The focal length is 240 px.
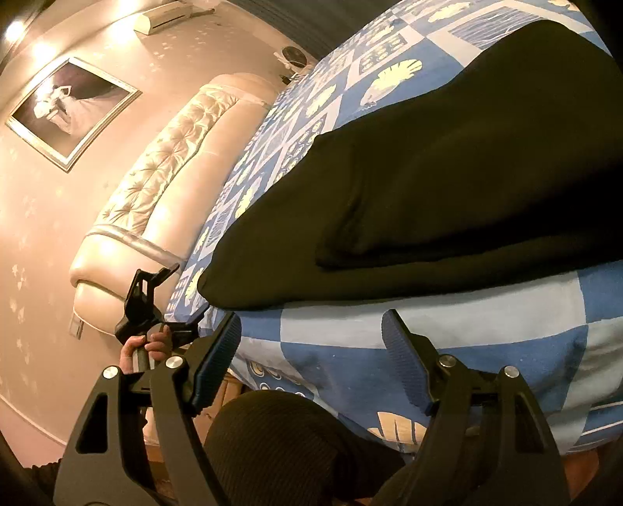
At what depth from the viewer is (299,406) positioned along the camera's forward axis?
0.191 meters

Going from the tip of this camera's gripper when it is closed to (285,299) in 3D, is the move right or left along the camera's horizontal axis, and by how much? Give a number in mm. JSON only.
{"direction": "left", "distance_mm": 24}

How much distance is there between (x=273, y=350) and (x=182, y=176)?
1.163 m

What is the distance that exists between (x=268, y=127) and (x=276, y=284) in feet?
3.662

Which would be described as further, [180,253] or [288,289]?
[180,253]

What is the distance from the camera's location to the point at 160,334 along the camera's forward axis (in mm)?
298

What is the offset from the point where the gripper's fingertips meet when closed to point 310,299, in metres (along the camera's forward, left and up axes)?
(0.058, 0.002, -0.001)

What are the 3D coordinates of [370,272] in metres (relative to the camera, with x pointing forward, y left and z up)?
(0.142, -0.036, -0.013)

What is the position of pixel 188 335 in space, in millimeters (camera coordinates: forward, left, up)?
(378, 226, -153)

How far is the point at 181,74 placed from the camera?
4.677 feet

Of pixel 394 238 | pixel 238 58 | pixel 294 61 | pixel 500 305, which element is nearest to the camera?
pixel 500 305

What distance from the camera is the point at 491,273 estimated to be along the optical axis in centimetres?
8.8

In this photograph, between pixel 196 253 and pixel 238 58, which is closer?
pixel 196 253

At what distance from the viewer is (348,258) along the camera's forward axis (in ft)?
0.513

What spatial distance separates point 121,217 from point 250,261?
1023 mm

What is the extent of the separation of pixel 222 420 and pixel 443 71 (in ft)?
1.455

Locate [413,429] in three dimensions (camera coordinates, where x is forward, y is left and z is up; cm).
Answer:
(10.5, -6.1, -10.7)

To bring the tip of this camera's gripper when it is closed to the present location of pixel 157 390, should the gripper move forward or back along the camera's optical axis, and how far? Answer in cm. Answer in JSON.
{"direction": "back", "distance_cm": 7.4}

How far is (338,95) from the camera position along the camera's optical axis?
0.451 metres

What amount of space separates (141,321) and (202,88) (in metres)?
1.796

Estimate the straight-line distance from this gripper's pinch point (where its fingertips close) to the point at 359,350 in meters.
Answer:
0.037

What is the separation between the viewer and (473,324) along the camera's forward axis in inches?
3.52

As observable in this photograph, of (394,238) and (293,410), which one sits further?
(293,410)

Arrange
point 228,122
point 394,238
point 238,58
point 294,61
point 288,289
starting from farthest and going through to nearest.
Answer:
point 294,61
point 238,58
point 228,122
point 288,289
point 394,238

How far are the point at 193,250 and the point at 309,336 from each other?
0.954m

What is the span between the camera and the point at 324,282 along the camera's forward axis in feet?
0.563

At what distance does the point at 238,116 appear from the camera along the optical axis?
4.372ft
